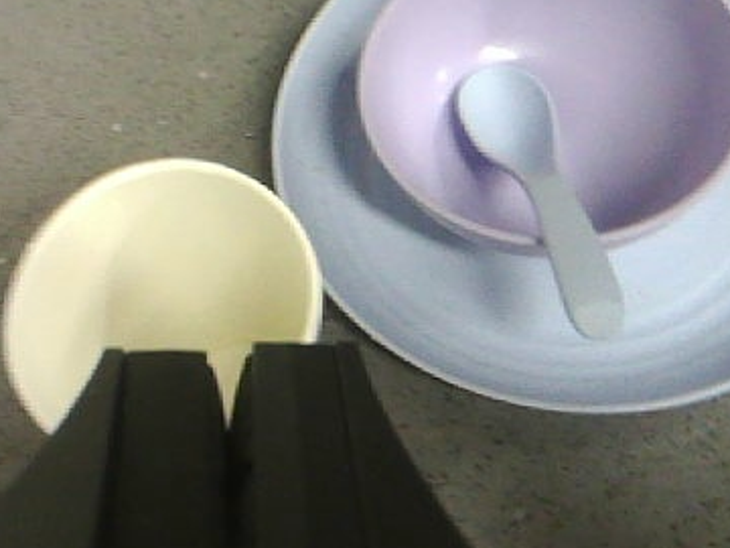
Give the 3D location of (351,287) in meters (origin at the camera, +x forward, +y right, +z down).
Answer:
(0.381, -0.005, 0.005)

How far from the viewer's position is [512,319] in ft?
1.268

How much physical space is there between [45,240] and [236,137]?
16.1cm

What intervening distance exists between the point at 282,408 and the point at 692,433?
0.301 metres

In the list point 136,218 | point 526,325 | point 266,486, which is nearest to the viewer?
point 266,486

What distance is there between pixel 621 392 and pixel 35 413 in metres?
0.196

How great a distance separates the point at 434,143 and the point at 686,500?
0.156 metres

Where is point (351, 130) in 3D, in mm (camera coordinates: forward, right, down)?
(419, -5, -60)

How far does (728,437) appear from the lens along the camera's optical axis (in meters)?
0.372

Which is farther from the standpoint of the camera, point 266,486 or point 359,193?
point 359,193

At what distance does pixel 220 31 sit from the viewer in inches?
18.08

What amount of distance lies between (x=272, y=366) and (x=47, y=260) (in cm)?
20.1

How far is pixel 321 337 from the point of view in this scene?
1.317ft

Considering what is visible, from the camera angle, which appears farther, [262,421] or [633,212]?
[633,212]

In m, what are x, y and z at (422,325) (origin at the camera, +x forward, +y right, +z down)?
(0.382, 0.021, 0.019)

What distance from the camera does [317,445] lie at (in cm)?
9.6

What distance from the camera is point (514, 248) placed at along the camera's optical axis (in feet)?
1.155

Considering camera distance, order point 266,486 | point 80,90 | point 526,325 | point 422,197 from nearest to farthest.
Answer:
point 266,486, point 422,197, point 526,325, point 80,90

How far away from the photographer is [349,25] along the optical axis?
0.422 metres

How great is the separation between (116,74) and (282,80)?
0.098 meters

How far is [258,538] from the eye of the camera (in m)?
0.084

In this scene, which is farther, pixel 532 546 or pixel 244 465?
pixel 532 546

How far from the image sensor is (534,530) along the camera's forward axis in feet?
1.203
